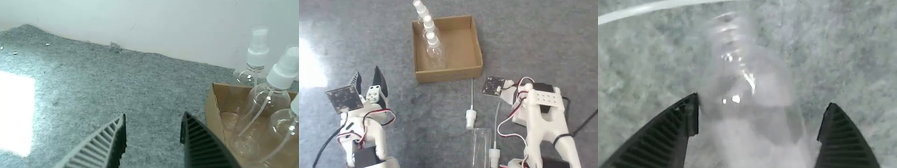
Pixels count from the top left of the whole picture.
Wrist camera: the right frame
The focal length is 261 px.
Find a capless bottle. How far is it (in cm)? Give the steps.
Position in the image: (751, 96)
Edges: (705, 122), (795, 98)
Span in the image = √((795 - 705)² + (122 - 98)²) = 93 px
Real span ≈ 5.1 cm
Depth = focal length · real span / span in the image = 261 · 5.1 / 93 = 14.3 cm
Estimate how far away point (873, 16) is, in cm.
13.3
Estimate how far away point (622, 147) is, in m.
0.09
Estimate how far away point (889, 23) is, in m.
0.14
